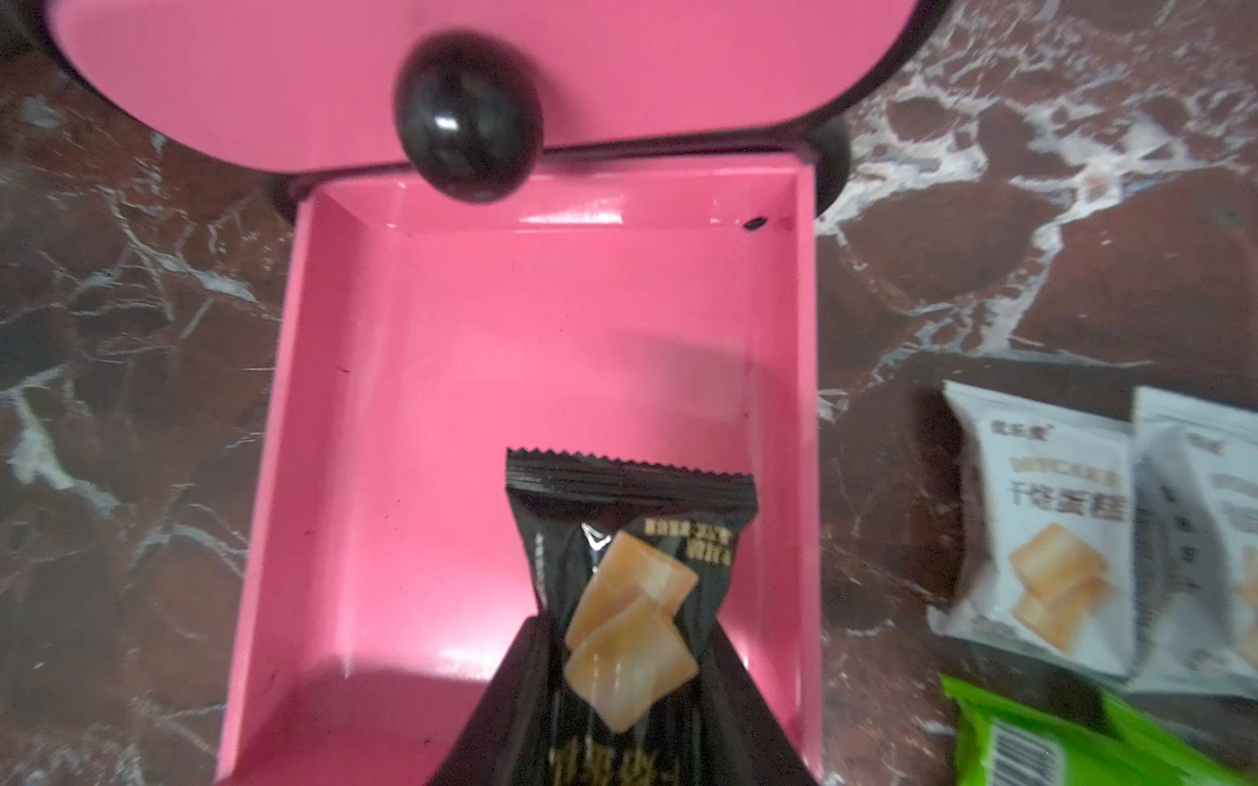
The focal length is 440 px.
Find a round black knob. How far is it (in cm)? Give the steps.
Location: (465, 102)
Edge pixels: (400, 139), (537, 97)
Size in pixels = sqrt((537 - 400)^2 + (139 - 97)^2) = 143 px
Actual size ≈ 2.9 cm
Distance from the camera = focal length * actual size / size in pixels = 440 * 2.9 / 143 = 8.9 cm
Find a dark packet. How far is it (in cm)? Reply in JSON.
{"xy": [613, 702], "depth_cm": 7.3}
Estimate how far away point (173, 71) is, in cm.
9.8
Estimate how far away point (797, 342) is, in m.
0.130
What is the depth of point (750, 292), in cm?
16.1
